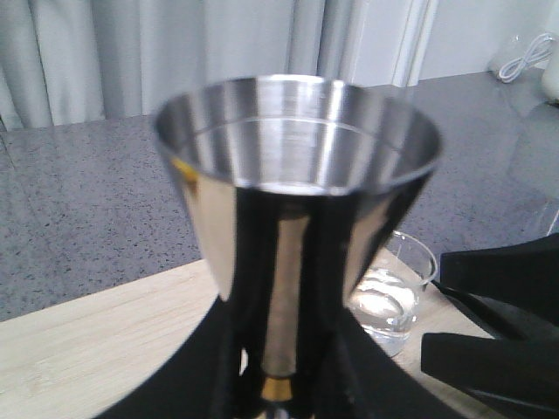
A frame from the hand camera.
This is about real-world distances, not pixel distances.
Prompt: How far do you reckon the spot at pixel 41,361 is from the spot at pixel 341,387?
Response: I get 21.2 cm.

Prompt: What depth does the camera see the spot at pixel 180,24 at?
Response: Depth: 55.8 cm.

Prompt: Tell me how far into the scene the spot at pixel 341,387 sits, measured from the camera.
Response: Looks like 6.8 cm.

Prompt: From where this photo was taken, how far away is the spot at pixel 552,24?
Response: I'd say 110.6 cm.

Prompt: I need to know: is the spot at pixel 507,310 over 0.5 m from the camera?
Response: No.

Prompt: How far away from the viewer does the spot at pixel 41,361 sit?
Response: Depth: 22.3 cm.

